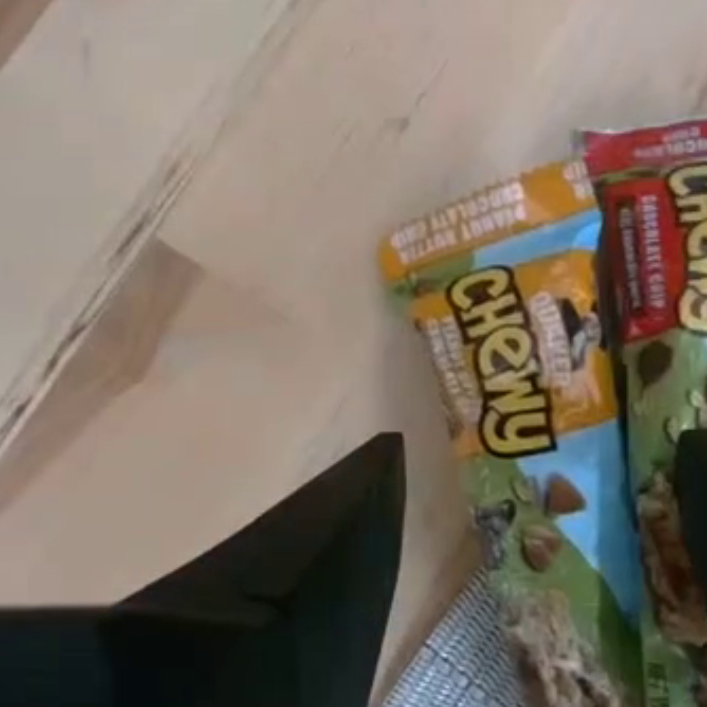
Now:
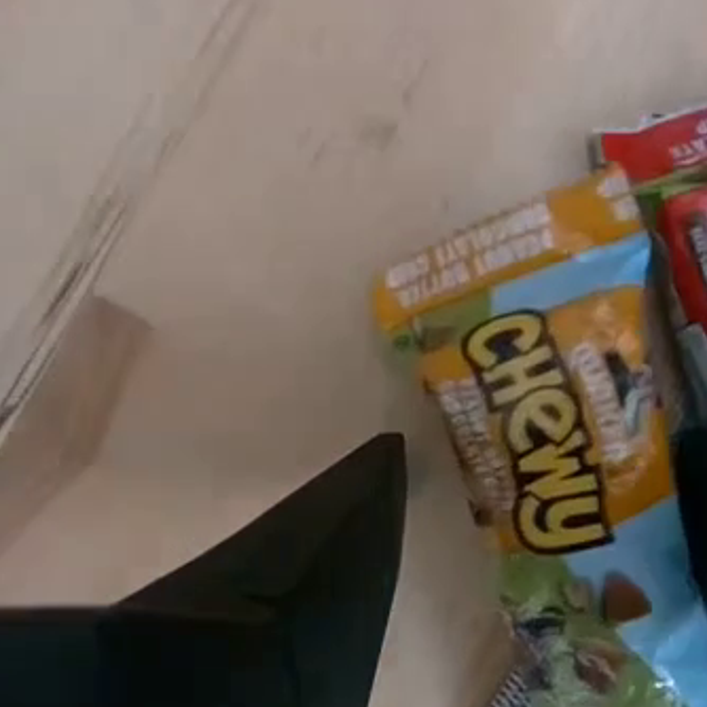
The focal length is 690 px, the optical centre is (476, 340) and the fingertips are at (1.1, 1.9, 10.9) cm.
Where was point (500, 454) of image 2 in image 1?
[471, 377]
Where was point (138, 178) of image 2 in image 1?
[201, 148]
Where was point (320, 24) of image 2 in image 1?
[356, 37]
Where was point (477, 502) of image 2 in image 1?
[452, 418]
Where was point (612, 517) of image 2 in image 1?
[556, 429]
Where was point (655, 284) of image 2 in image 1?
[604, 251]
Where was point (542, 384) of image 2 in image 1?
[507, 323]
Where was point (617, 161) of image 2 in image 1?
[585, 153]
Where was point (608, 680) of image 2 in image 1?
[547, 561]
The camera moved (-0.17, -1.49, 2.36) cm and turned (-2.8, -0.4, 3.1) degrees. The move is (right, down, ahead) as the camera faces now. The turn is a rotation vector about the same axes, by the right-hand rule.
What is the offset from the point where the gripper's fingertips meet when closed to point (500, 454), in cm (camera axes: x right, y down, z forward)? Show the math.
Same point in image 1: (471, 377)
Lens distortion: small
Corrected for the turn = (471, 377) rotated by (2.8, 0.4, -3.1) degrees = (477, 343)
Shift in y = 343 - 454 = -111 px
Pixels from centre = 343 - 340 = 3 px
Depth = (focal length * move down - pixels from centre * move ahead) / shift = (690 * (-1.49) - 3 * 2.36) / (-111) = (-1028.1 - 7.08) / (-111) = -1035.18 / (-111) = 9.3 cm
Right of the camera = (x - centre x) * depth / focal length = (500 - 476) * 9.3 / 690 = 0.3 cm
Down from the camera = (y - centre y) * depth / focal length = (454 - 340) * 9.3 / 690 = 1.5 cm
Offset = (right, down, depth) - fingertips = (0.3, 1.5, 9.3) - (1.1, 1.9, 10.9) = (-0.8, -0.4, -1.6) cm
Would closing now pinch that exact spot? yes
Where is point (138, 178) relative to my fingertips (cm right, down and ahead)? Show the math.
Same point in image 1: (201, 148)
Lens distortion: small
Corrected for the turn = (201, 148) rotated by (2.8, 0.4, -3.1) degrees = (192, 127)
Shift in x = 192 - 138 = 54 px
Pixels from centre = 192 - 476 = -284 px
Depth = (focal length * move right - pixels from centre * move ahead) / shift = (690 * (-0.17) - (-284) * 2.36) / 54 = (-117.3 - (-670.24)) / 54 = 552.94 / 54 = 10.2 cm
Right of the camera = (x - centre x) * depth / focal length = (138 - 476) * 10.2 / 690 = -5.0 cm
Down from the camera = (y - centre y) * depth / focal length = (178 - 340) * 10.2 / 690 = -2.4 cm
Offset = (right, down, depth) - fingertips = (-5.0, -2.4, 10.2) - (1.1, 1.9, 10.9) = (-6.1, -4.3, -0.7) cm
Would closing now pinch that exact spot? no
